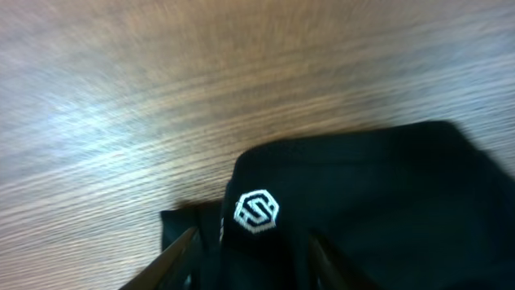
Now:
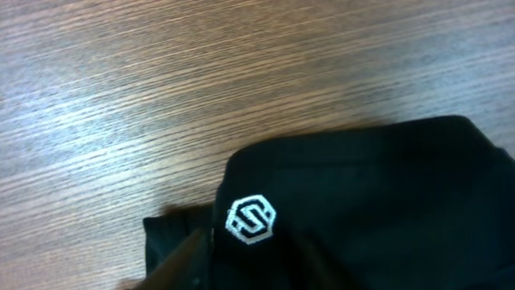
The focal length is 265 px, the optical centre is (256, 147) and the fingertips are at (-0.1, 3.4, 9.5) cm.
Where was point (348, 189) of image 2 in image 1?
[347, 187]
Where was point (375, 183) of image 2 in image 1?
[373, 182]
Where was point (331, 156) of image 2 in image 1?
[331, 157]
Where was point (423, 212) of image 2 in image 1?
[419, 209]
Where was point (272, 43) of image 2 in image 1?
[278, 54]
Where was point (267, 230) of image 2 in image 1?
[271, 221]
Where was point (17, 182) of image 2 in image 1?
[49, 178]
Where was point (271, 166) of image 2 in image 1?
[276, 166]
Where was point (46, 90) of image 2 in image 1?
[76, 96]
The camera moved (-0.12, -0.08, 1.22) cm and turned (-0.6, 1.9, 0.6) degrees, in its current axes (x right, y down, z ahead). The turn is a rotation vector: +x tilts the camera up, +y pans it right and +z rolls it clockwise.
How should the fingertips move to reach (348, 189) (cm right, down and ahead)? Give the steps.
In image 1: (347, 187)
Lens distortion: small
Corrected for the turn = (347, 187) rotated by (0.6, -1.9, -0.6) degrees = (338, 183)
Disparity in x = 338 − 348 = -10 px
Pixels from centre = 338 − 256 = 82 px
Depth = (focal length × move right − pixels from centre × move ahead) / disparity = (265 × (-0.12) − 82 × 1.22) / (-10) = (-31.8 − 100.04) / (-10) = -131.84 / (-10) = 13.2 cm
Right of the camera = (x − centre x) × depth / focal length = (348 − 256) × 13.2 / 265 = 4.6 cm
Down from the camera = (y − centre y) × depth / focal length = (189 − 147) × 13.2 / 265 = 2.1 cm
From the fingertips = (right, down, depth) − fingertips = (4.6, 2.1, 13.2) − (-0.1, 3.4, 9.5) = (4.7, -1.3, 3.7) cm
Between the fingers? no
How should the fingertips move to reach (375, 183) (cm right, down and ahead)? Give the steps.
In image 1: (373, 182)
Lens distortion: small
Corrected for the turn = (373, 182) rotated by (0.6, -1.9, -0.6) degrees = (363, 178)
Disparity in x = 363 − 375 = -12 px
Pixels from centre = 363 − 256 = 107 px
Depth = (focal length × move right − pixels from centre × move ahead) / disparity = (265 × (-0.12) − 107 × 1.22) / (-12) = (-31.8 − 130.54) / (-12) = -162.34 / (-12) = 13.5 cm
Right of the camera = (x − centre x) × depth / focal length = (375 − 256) × 13.5 / 265 = 6.1 cm
Down from the camera = (y − centre y) × depth / focal length = (183 − 147) × 13.5 / 265 = 1.8 cm
From the fingertips = (right, down, depth) − fingertips = (6.1, 1.8, 13.5) − (-0.1, 3.4, 9.5) = (6.2, -1.6, 4.0) cm
Between the fingers? no
